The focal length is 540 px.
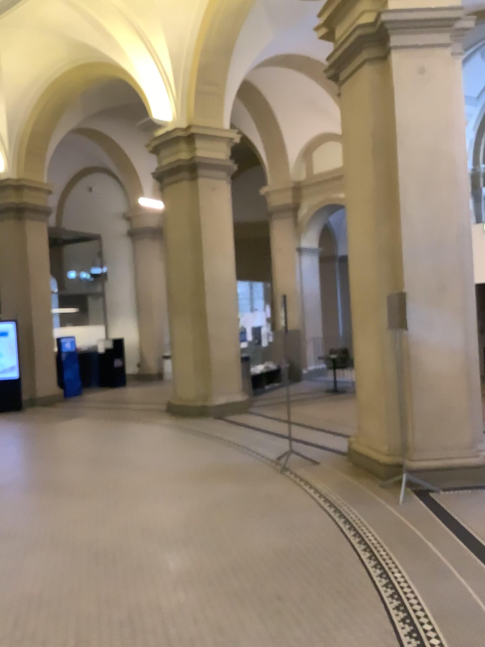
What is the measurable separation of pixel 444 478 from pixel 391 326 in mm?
1443

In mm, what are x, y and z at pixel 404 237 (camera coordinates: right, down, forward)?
(1479, -716, 4938)

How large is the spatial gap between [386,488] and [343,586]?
175 centimetres

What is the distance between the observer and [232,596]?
3088mm

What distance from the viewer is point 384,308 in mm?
4887

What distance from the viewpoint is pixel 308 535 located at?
12.6 feet

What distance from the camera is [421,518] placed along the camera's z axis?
4059 millimetres

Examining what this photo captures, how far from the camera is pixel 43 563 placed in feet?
11.9

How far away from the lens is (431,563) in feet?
11.0

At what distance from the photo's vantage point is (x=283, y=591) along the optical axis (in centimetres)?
311

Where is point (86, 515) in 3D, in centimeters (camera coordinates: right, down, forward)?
(-127, 162, 443)

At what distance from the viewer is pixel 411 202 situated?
4.99m

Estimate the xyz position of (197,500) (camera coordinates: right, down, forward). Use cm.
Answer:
(-38, 157, 465)

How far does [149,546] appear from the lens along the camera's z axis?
3.81 m
